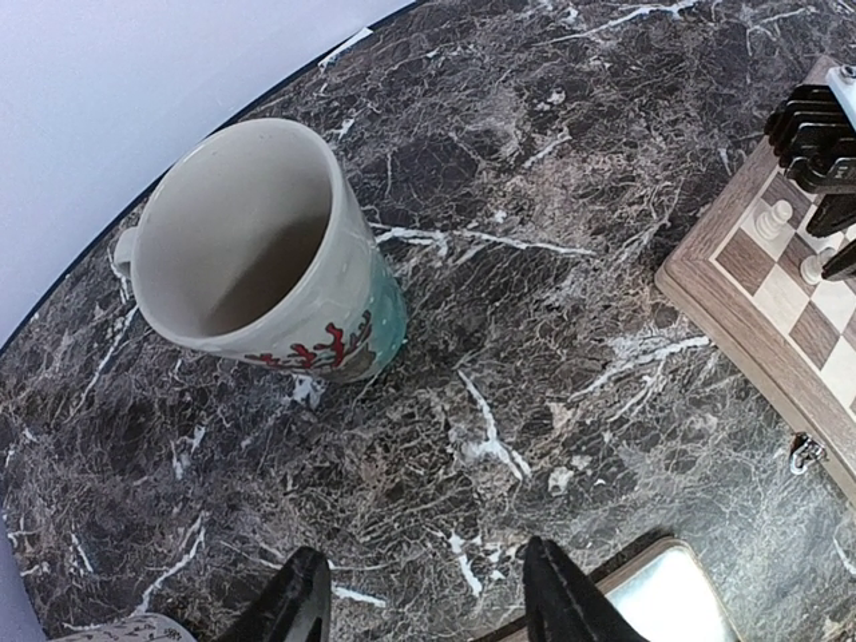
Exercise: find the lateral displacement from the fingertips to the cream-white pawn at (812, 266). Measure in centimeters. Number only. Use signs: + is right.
22.4
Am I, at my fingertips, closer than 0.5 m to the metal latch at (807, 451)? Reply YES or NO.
YES
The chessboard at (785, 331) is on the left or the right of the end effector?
right
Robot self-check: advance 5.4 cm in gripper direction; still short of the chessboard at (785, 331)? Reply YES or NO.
YES
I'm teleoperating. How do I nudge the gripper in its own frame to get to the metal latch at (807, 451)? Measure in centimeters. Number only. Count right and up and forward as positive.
22.7, -6.2, 8.6
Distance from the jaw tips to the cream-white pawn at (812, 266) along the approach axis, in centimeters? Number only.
12.9
